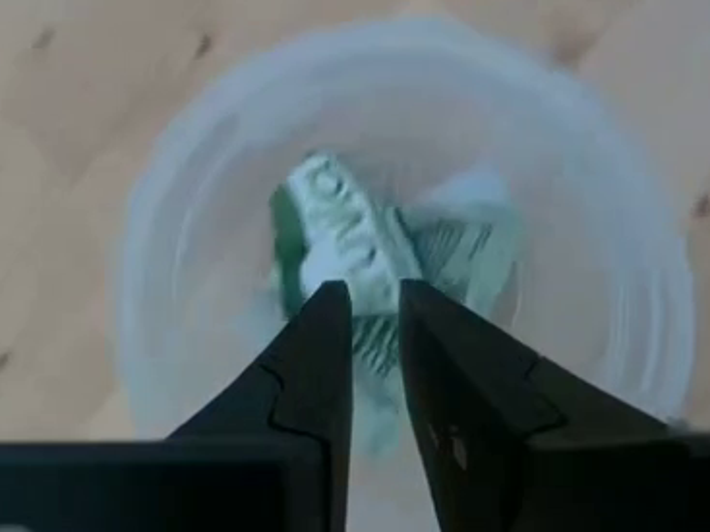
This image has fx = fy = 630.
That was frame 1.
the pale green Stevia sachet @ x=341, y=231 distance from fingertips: 44 mm
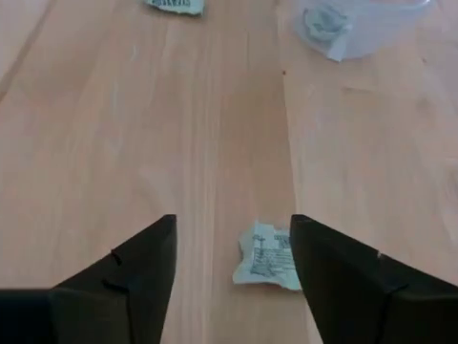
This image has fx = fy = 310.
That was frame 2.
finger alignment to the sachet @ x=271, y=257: 23 mm to the right, 36 mm down
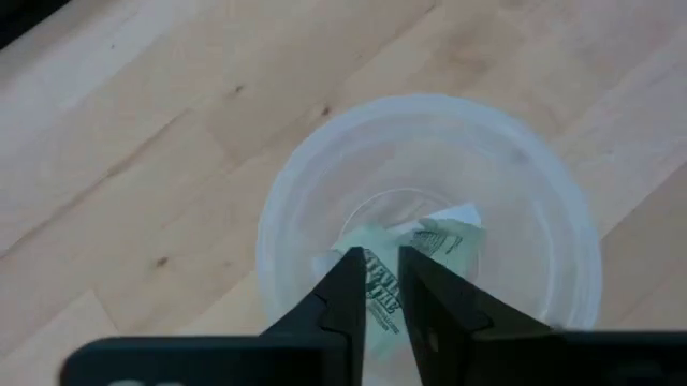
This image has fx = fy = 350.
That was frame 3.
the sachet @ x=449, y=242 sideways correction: 37 mm to the right
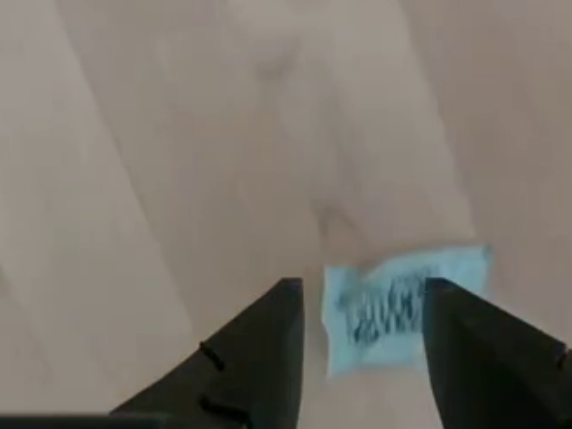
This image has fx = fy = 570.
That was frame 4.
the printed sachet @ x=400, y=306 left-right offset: 18 mm to the right
